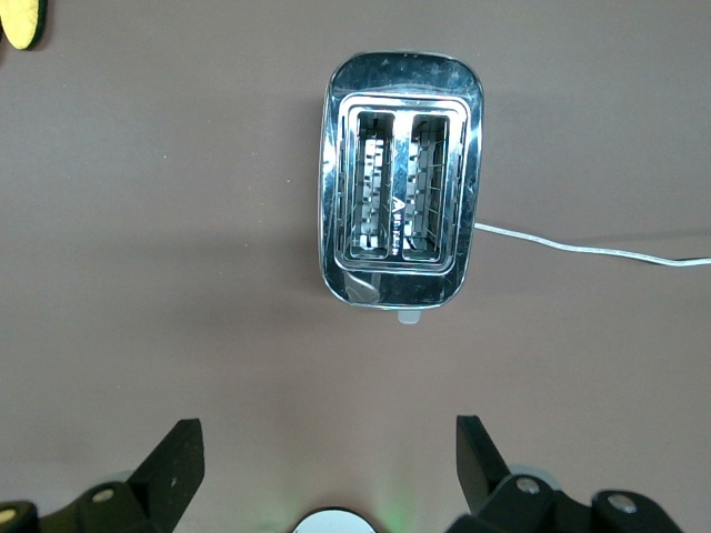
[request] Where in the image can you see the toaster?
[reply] <403, 222>
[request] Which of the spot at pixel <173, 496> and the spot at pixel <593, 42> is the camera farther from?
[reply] spot at pixel <593, 42>
